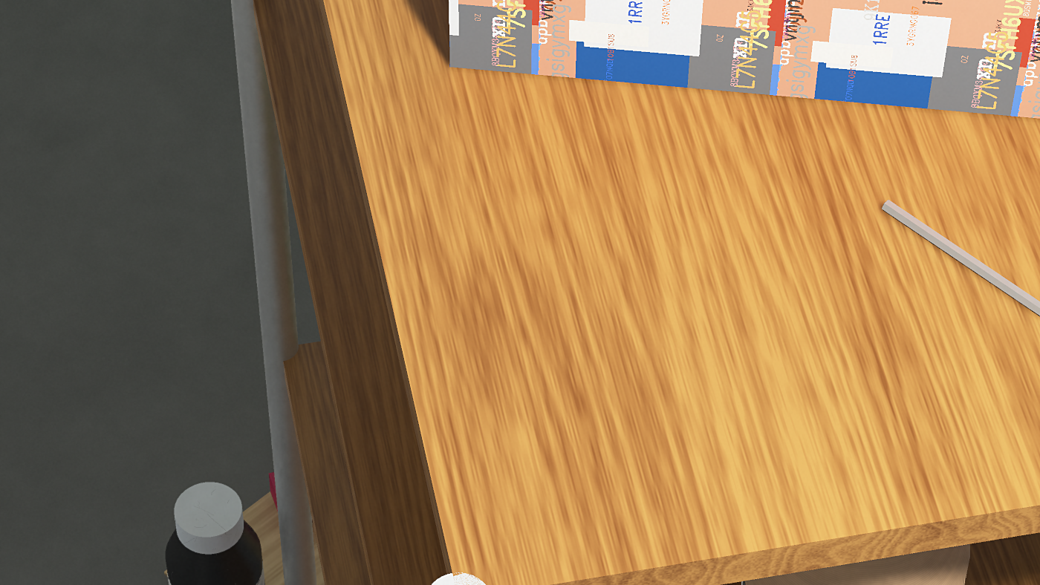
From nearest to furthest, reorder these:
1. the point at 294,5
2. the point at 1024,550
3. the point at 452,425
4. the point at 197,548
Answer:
the point at 452,425, the point at 1024,550, the point at 294,5, the point at 197,548

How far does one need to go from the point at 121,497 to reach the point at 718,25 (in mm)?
796

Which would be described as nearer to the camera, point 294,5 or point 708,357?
point 708,357

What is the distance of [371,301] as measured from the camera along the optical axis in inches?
40.97

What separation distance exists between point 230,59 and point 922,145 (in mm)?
960

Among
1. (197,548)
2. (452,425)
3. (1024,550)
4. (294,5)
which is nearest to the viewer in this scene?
(452,425)

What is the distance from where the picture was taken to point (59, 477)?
5.043 ft

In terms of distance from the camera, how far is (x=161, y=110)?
5.556 feet

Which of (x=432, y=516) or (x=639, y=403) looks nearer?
(x=639, y=403)

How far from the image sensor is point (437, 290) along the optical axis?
0.77 m

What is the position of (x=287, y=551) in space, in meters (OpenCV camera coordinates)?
(-0.104, 0.116, 1.403)

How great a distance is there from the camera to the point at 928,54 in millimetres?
790

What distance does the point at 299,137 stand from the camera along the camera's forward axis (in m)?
1.09

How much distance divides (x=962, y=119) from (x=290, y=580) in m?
0.68

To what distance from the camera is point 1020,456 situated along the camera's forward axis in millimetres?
736

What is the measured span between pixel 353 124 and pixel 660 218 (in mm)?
83

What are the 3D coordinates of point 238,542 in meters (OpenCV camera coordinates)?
(-0.125, 0.111, 1.398)

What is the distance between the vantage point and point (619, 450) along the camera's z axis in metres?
0.74

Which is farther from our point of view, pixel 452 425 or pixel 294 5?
pixel 294 5

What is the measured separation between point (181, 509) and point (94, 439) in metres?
0.17

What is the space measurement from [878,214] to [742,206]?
0.03 meters

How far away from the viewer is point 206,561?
1.39 m

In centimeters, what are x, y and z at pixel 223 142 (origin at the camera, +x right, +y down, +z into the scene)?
(-15.8, -8.0, 167.9)
